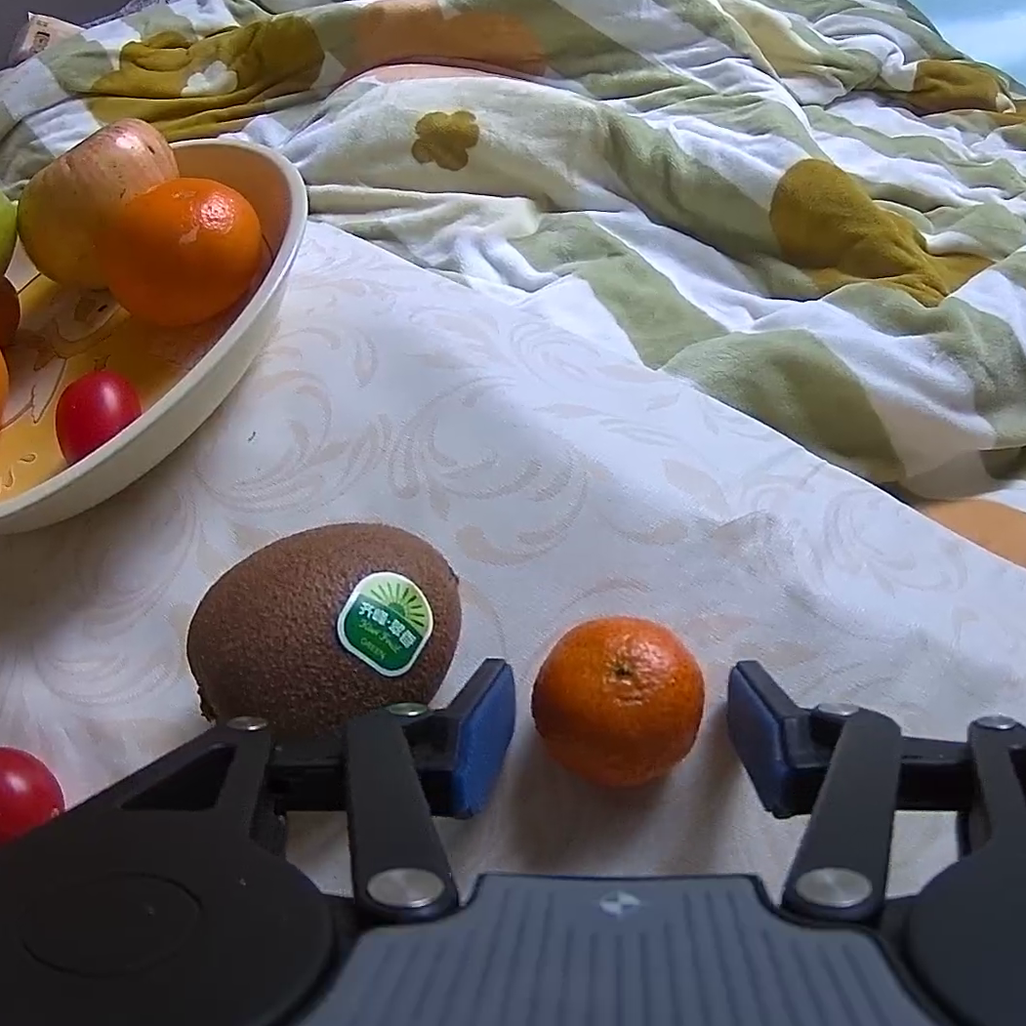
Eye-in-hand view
Toward the brown kiwi at pixel 323,629, how far does the small orange mandarin at pixel 618,699 need to go in each camera direction: left/right, up/down, forward/back? (Unit: cm) Roughly is fine.
=> 6 centimetres left; 1 centimetre up; 1 centimetre back
For grasp planning: is the width of the small orange mandarin more than 2 centimetres? (Y/N)
=> Y
